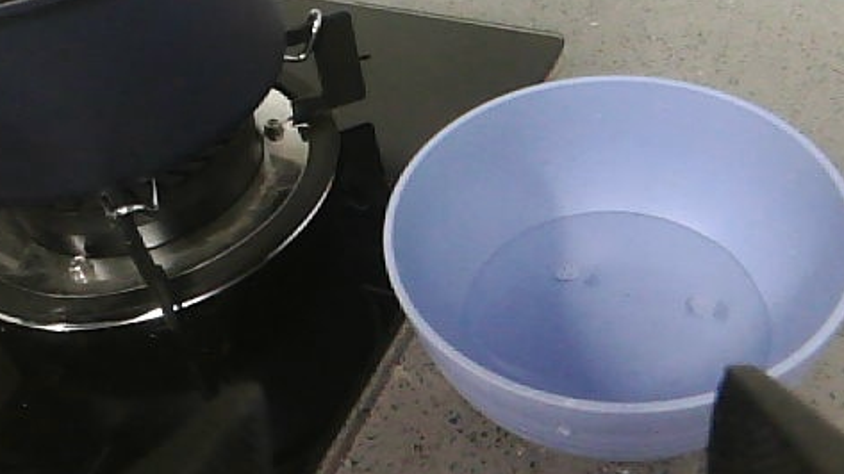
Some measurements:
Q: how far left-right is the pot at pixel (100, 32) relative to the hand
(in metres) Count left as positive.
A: 0.122
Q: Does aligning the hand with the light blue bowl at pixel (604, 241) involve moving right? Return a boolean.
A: True
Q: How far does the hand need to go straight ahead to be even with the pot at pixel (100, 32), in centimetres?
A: 18.2
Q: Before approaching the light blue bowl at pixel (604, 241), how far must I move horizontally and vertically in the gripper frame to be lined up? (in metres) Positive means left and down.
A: -0.045, 0.064
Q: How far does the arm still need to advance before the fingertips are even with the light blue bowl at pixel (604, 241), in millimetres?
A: 214
